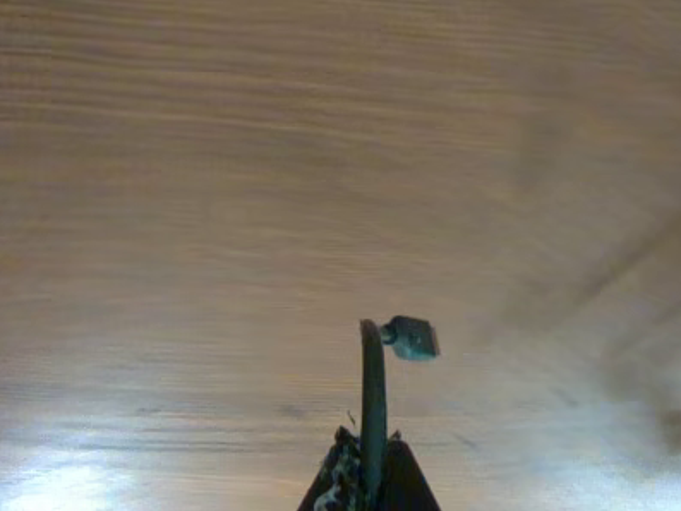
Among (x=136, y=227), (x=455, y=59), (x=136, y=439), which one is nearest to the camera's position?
(x=455, y=59)

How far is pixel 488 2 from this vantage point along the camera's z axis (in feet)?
0.81

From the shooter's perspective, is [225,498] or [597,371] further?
[225,498]

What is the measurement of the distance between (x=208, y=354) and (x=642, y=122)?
23.7 cm

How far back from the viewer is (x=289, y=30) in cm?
25.3

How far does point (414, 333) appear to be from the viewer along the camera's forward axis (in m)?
0.28

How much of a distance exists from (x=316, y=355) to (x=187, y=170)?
109 mm

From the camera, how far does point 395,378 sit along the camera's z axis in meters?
0.28

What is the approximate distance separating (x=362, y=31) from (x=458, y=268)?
0.12m

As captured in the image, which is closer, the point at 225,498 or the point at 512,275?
the point at 512,275

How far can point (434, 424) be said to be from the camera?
0.935 ft

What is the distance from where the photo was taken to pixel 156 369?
288 mm

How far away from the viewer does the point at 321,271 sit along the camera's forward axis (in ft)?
0.90

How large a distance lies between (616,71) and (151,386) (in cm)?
27.2

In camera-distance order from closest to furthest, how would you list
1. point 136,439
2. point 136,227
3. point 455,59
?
1. point 455,59
2. point 136,227
3. point 136,439

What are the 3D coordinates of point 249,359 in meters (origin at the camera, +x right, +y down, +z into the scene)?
(-0.045, 0.052, 0.284)

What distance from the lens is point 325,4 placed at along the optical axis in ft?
0.82

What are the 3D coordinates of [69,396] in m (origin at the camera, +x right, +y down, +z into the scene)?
(-0.139, 0.073, 0.293)

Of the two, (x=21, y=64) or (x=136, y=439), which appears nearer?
(x=21, y=64)

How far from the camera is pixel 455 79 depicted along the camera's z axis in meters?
0.25

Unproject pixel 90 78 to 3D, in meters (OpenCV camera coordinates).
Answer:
(-0.113, -0.080, 0.262)

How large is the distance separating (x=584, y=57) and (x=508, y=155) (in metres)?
0.05

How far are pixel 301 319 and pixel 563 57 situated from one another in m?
0.17
